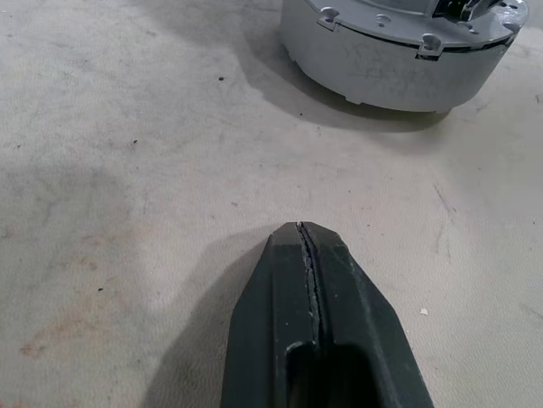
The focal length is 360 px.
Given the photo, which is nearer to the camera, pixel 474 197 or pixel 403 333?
pixel 403 333

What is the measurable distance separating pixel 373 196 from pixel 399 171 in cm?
1.9

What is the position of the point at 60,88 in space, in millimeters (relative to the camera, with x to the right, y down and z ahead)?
(-75, -41, 124)

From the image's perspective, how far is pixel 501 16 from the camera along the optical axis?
0.426 feet

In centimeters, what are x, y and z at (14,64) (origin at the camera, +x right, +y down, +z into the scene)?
(-9.4, -5.1, 12.8)

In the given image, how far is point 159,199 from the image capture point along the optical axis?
0.354 feet

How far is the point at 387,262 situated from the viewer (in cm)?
10.3

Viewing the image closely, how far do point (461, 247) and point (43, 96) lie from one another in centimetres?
14.7

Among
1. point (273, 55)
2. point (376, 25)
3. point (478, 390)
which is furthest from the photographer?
point (273, 55)

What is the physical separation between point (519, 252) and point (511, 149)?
0.052 m

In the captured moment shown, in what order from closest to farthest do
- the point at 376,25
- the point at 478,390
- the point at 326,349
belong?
1. the point at 326,349
2. the point at 478,390
3. the point at 376,25

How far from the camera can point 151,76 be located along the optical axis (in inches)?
5.23

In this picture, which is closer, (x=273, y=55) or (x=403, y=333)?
(x=403, y=333)

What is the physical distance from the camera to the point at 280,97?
5.57 inches

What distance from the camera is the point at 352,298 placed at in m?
0.066

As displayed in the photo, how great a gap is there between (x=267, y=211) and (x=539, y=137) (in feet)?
0.393

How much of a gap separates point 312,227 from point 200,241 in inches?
1.26

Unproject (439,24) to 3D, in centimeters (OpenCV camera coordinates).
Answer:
(5.7, -6.1, 12.1)

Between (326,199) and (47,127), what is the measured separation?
3.63 inches

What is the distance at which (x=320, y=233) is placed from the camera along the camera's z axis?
0.093 m

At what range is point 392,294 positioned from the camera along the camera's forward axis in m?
0.096

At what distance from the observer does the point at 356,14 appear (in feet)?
0.390

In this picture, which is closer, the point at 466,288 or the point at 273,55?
the point at 466,288
